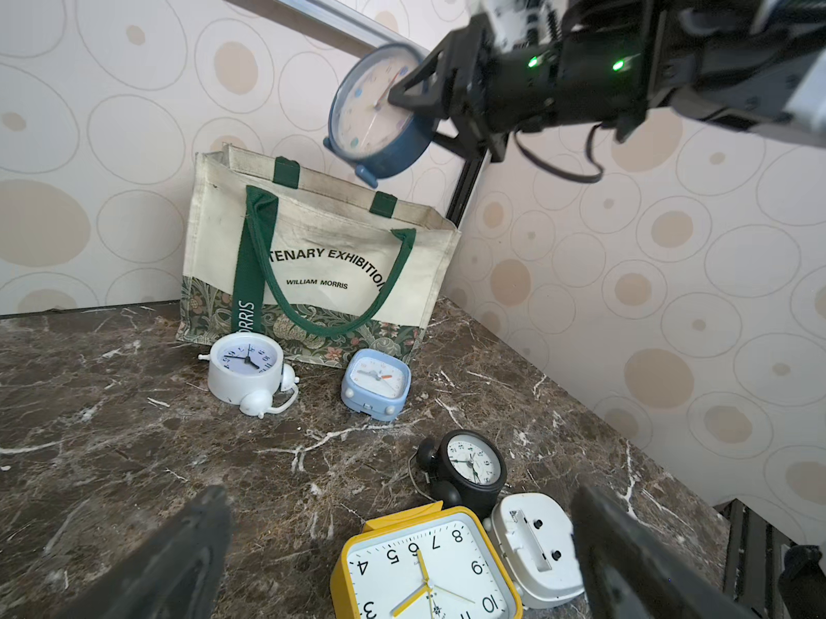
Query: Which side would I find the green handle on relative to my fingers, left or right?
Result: Left
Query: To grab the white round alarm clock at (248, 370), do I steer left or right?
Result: Left
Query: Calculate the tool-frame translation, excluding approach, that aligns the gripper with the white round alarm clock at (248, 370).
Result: 19.2 cm to the left; 17.3 cm down
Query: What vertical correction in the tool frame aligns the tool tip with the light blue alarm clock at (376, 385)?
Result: 21.8 cm down
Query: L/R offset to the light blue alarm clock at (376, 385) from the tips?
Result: 3.4 cm to the left
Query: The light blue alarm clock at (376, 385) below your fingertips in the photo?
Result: No
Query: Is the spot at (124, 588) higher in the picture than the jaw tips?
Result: No
